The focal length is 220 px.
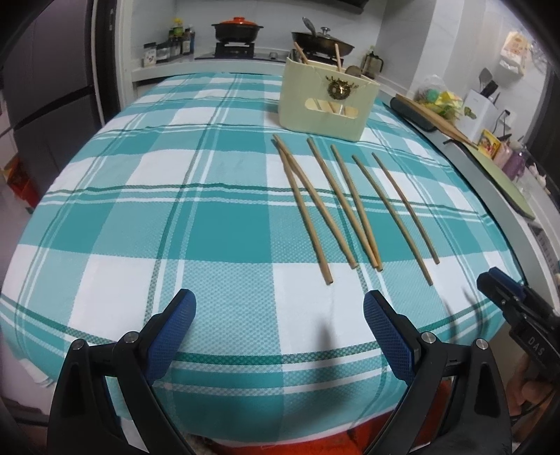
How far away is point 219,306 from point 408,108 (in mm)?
798

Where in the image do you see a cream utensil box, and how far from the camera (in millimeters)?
[327, 99], 298 millimeters

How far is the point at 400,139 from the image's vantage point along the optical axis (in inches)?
17.24

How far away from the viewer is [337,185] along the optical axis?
0.253 m

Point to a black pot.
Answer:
(237, 30)

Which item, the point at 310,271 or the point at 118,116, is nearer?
the point at 310,271

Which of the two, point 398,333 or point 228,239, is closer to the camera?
point 398,333

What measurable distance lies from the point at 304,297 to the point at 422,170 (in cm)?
38.2

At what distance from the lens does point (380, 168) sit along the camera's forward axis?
0.318 metres

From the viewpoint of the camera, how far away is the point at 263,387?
11.1 cm

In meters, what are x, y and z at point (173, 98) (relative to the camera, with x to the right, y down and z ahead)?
(-0.264, -0.334, 0.419)

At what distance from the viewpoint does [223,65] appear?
1.965 feet

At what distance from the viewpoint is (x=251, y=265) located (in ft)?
0.563

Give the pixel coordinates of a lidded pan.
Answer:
[324,40]

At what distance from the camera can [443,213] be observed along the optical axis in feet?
0.903

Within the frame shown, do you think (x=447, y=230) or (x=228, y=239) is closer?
(x=228, y=239)

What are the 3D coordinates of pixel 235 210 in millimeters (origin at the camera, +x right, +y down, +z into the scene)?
(-42, -21, 208)

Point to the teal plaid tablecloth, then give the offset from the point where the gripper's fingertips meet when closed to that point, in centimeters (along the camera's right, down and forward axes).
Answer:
(175, 227), offset (-9.5, -3.9, 5.3)

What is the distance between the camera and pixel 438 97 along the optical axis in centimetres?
62.4

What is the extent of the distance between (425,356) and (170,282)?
16.6cm

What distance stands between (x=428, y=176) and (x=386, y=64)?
1.073 meters
